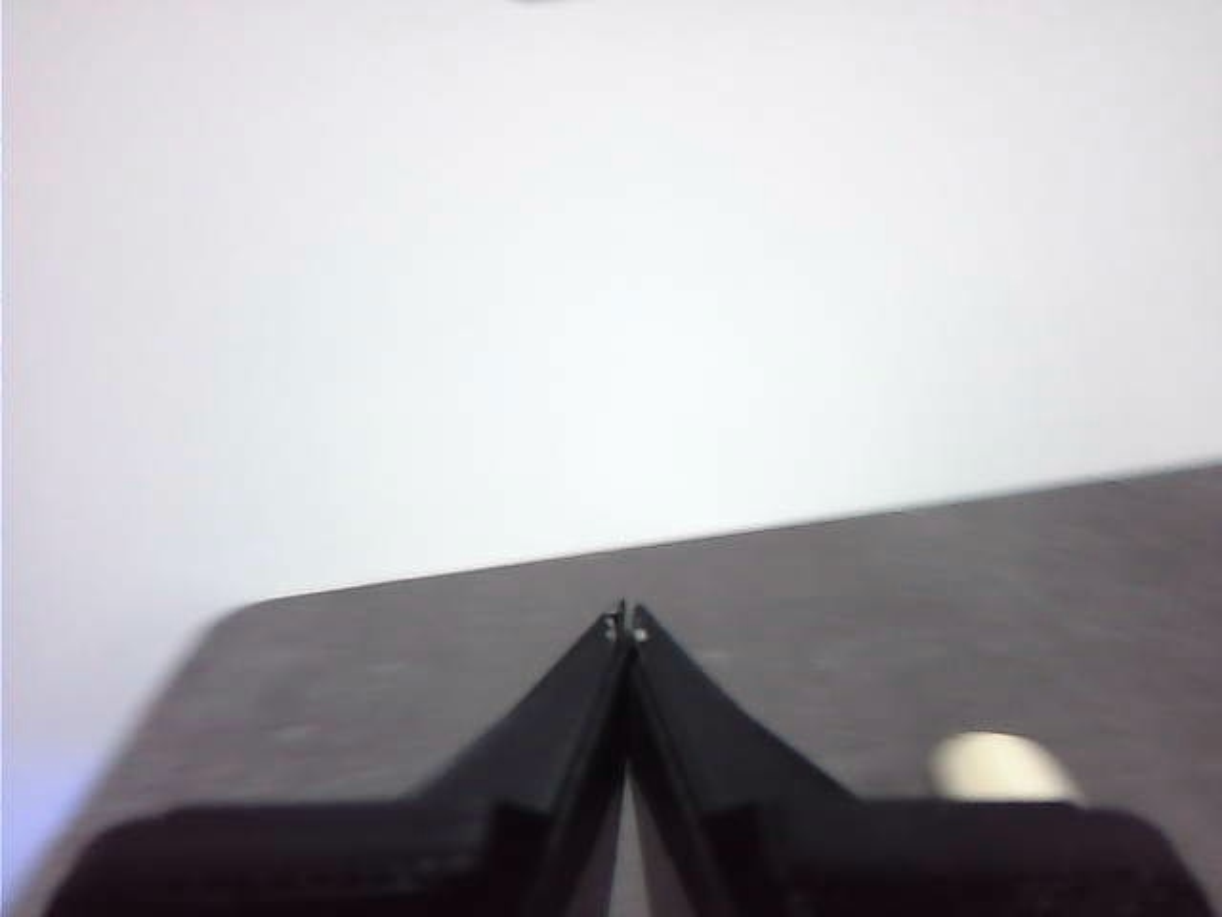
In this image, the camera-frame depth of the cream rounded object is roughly 43 cm.
